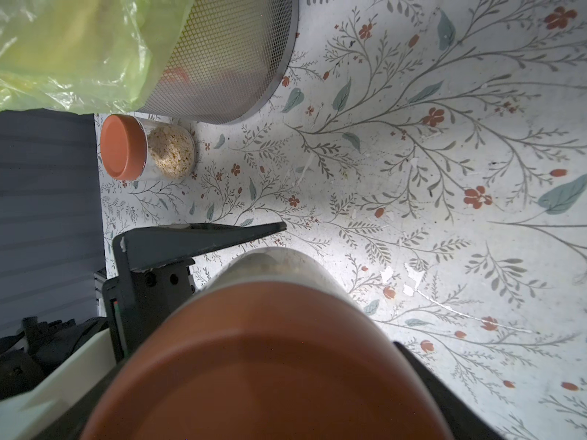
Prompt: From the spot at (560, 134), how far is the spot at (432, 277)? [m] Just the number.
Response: 0.139

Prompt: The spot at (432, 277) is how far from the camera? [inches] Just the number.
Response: 10.0

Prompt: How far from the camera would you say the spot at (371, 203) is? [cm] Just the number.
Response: 27.2

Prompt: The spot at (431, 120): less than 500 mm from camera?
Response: yes

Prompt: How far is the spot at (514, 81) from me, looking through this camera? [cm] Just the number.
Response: 20.8

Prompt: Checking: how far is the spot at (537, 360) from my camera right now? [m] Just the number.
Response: 0.224

